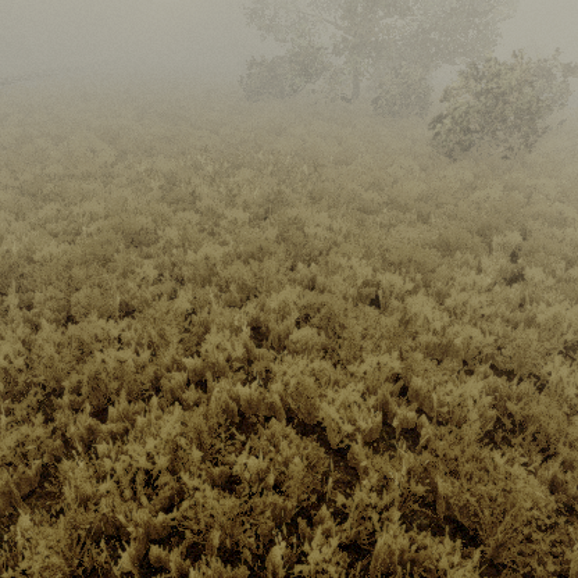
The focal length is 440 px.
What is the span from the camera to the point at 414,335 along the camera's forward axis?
603cm

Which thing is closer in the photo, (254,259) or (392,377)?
(392,377)

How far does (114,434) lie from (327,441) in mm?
2129

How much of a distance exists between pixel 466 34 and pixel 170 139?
1590 cm

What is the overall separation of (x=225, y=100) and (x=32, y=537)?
88.6 feet

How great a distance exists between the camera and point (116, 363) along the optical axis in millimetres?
4697

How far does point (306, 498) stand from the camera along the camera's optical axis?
3738mm

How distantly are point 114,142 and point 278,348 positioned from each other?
11496 millimetres

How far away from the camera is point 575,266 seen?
7692 mm

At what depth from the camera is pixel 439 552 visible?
3.36 meters

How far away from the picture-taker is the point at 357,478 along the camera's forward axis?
4.22 m

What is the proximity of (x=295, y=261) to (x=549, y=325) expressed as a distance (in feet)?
12.7

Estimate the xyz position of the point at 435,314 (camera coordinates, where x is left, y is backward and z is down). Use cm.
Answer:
(-177, -562, 31)

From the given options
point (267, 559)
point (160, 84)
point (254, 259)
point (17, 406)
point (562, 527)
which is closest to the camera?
point (267, 559)

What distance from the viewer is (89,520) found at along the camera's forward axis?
322cm

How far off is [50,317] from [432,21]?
24002mm

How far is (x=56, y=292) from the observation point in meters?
5.90

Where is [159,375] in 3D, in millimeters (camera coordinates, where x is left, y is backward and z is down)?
(1509, -5034, 995)

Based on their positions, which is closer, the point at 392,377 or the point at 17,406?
the point at 17,406

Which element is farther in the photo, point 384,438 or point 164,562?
point 384,438

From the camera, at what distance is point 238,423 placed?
4.71 meters

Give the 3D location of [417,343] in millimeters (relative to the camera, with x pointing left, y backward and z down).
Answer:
(-1592, -5770, 685)

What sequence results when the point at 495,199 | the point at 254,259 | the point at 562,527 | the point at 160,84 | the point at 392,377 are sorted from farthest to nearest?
the point at 160,84
the point at 495,199
the point at 254,259
the point at 392,377
the point at 562,527
